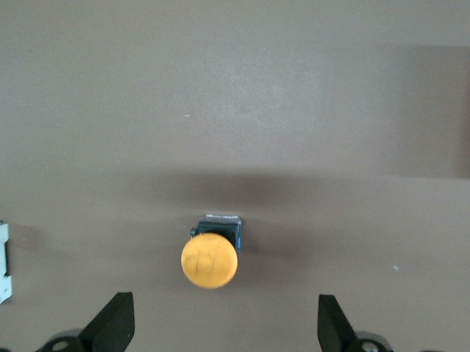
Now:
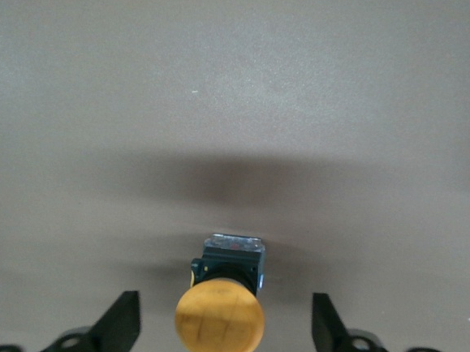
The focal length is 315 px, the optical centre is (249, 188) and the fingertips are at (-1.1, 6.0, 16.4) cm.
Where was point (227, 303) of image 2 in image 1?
[213, 245]
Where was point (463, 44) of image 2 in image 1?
[369, 74]
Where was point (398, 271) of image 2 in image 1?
[340, 234]
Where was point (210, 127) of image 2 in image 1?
[199, 139]
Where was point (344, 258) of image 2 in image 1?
[300, 227]
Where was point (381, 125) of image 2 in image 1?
[317, 131]
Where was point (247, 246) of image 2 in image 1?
[229, 220]
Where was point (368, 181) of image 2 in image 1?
[312, 171]
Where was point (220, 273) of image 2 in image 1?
[209, 232]
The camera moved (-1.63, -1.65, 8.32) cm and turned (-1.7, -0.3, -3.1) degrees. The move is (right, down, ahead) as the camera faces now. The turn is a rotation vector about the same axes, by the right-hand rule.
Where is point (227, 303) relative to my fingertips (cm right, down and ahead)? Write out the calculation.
Match in image 1: (213, 245)
Lens distortion: small
With the camera's turn undone = (213, 245) rotated by (1.7, 0.3, 3.1) degrees = (212, 233)
Parallax in y = 233 − 303 = -70 px
Pixels from centre = 233 − 188 = 45 px
Depth = (focal length × move down − pixels from centre × move ahead) ÷ parallax = (315 × (-1.65) − 45 × 8.32) ÷ (-70) = (-519.75 − 374.4) ÷ (-70) = -894.15 ÷ (-70) = 12.8 cm
Right of the camera = (x − centre x) × depth ÷ focal length = (227 − 249) × 12.8 ÷ 315 = -0.9 cm
Down from the camera = (y − centre y) × depth ÷ focal length = (303 − 188) × 12.8 ÷ 315 = 4.7 cm
From the fingertips = (right, down, depth) − fingertips = (-0.9, 4.7, 12.8) − (-1.1, 6.0, 16.4) = (0.2, -1.3, -3.6) cm
If I closed now, would that point be between the fingertips? maybe
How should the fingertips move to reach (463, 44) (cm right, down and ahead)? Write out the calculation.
Match in image 1: (369, 74)
Lens distortion: small
With the camera's turn undone = (369, 74) rotated by (1.7, 0.3, 3.1) degrees = (379, 70)
Parallax in x = 379 − 463 = -84 px
Pixels from centre = 379 − 249 = 130 px
Depth = (focal length × move right − pixels from centre × move ahead) ÷ parallax = (315 × (-1.63) − 130 × 8.32) ÷ (-84) = (-513.45 − 1081.6) ÷ (-84) = -1595.05 ÷ (-84) = 19.0 cm
Right of the camera ≈ 13.1 cm
Down from the camera ≈ -8.8 cm
From the fingertips = (right, down, depth) − fingertips = (13.1, -8.8, 19.0) − (-1.1, 6.0, 16.4) = (14.2, -14.8, 2.6) cm
If I closed now, would that point be between the fingertips? no
